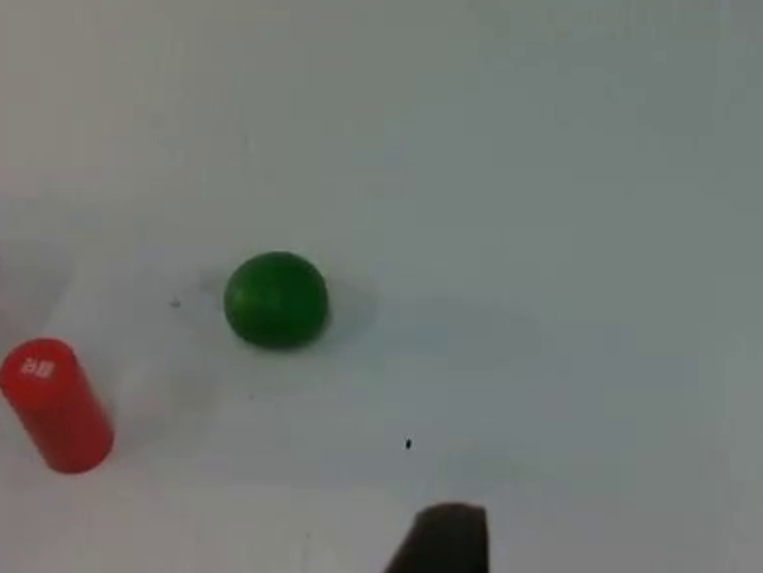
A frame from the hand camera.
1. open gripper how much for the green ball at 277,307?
Close to 4.3 cm.
